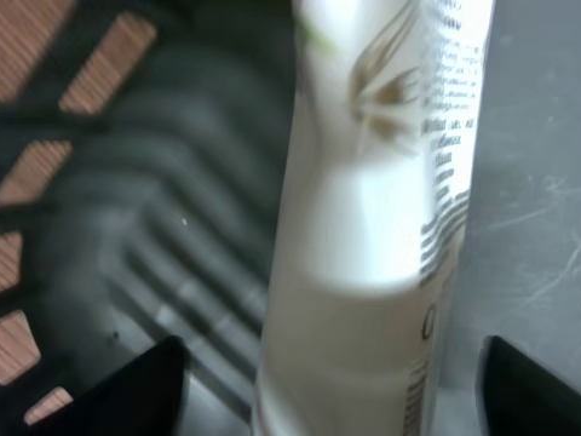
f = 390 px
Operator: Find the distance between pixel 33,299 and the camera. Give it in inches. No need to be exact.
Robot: 5 in, roughly.
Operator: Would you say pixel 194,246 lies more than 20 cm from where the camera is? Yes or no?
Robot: no
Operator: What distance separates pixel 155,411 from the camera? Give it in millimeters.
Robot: Approximately 82 mm.
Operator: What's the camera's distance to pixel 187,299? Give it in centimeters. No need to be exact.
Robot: About 13 cm.
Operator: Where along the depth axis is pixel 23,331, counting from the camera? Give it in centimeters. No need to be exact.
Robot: Roughly 12 cm.
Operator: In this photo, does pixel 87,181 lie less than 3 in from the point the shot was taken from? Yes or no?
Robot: no
